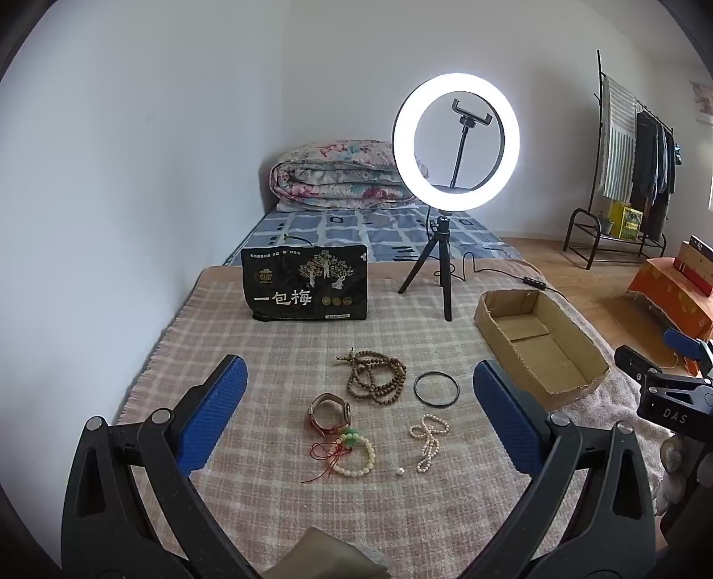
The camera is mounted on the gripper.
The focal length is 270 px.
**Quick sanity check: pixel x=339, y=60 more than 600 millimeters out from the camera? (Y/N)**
Y

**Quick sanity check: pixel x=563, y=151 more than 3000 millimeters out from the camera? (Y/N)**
N

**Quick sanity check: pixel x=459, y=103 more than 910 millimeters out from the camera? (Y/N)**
N

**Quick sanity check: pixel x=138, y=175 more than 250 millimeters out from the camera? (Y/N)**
Y

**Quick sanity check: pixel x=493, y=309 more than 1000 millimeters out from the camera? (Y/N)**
N

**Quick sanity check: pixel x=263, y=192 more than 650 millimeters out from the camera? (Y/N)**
Y

